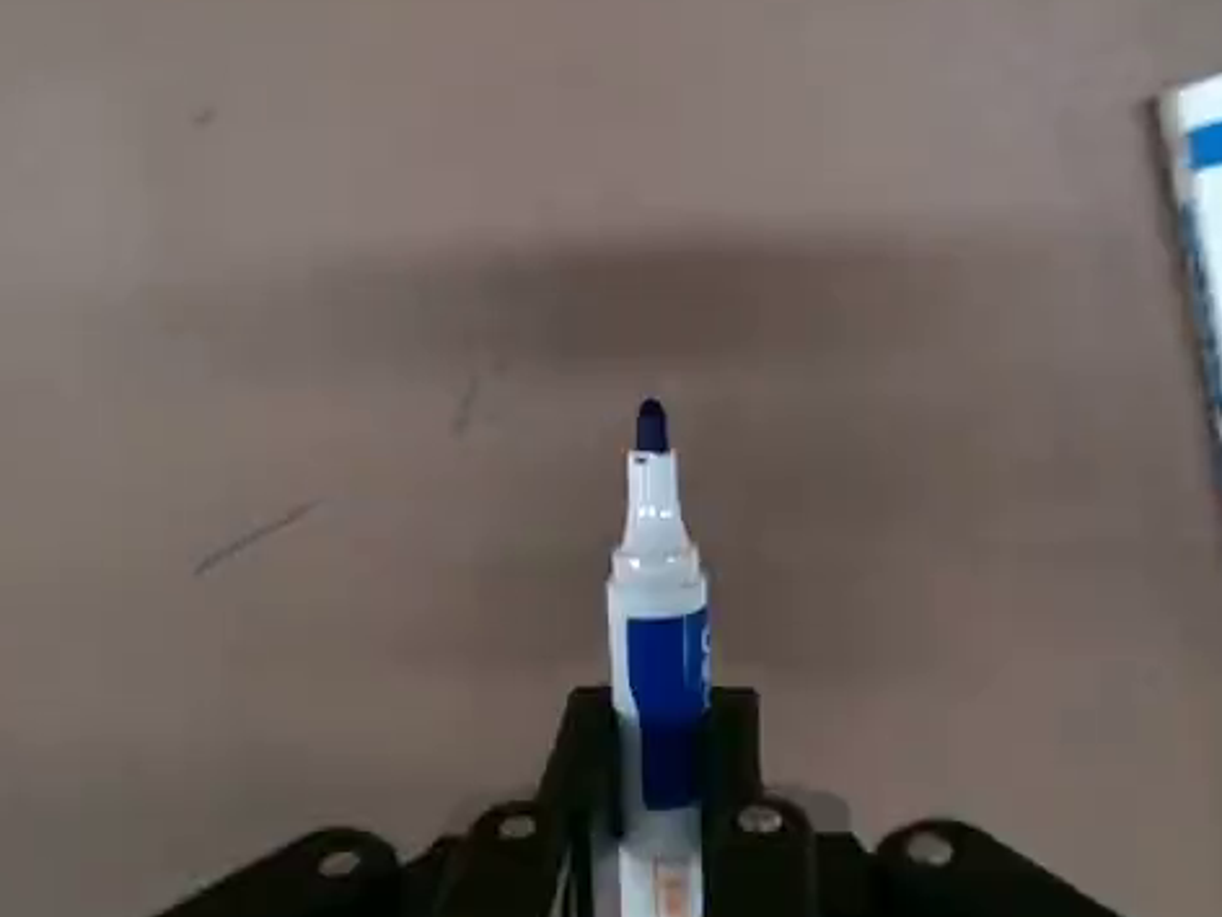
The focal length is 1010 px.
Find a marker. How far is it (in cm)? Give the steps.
Location: (656, 584)
Opposite edges: (614, 698), (708, 698)
Apparent span = 708 - 614 = 94 px
True span ≈ 1.3 cm
Distance from the camera = focal length * true span / apparent span = 1010 * 1.3 / 94 = 14.0 cm
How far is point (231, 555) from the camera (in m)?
0.277
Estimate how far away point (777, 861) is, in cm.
10.1
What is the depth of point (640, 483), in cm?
14.3
